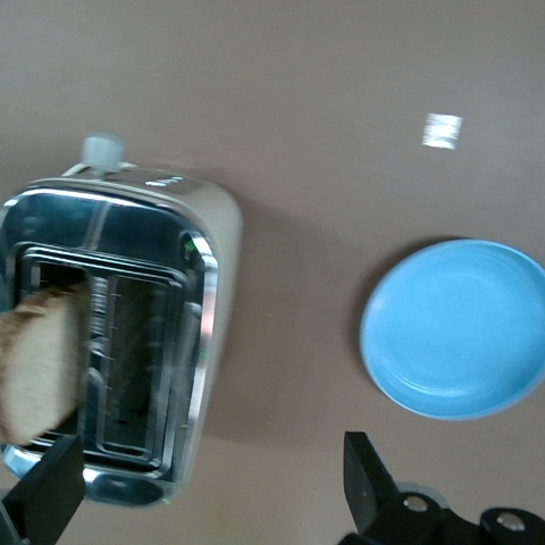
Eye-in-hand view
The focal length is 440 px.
* **measured fingertip distance to the toaster (centimeters):** 14.9
* **the slice side-to-side offset from the jaws (centimeters; positive means right):** -12.4
* **distance, fingertips to the blue plate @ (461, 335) (centimeters):** 38.4
* **the slice ahead of fingertips along the approach axis (centimeters):** 10.9
